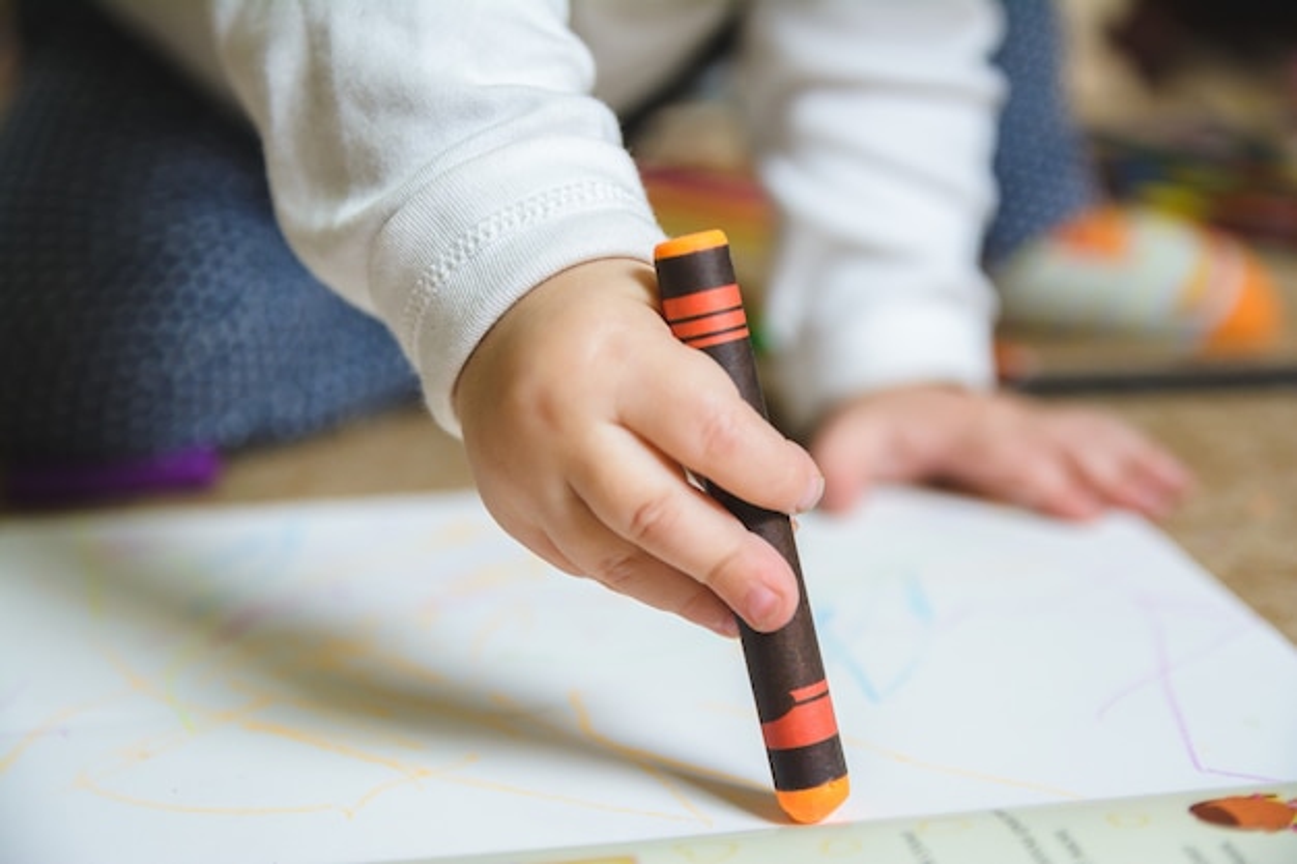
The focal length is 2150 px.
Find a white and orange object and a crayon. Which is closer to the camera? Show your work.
White and orange object: at (1142, 282), depth ≈ 79.4 cm
Crayon: at (790, 645), depth ≈ 40.2 cm
Compare the depths: 40.2 < 79.4
Answer: crayon
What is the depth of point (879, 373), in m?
0.639
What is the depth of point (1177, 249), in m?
0.808
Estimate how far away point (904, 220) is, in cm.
66.1
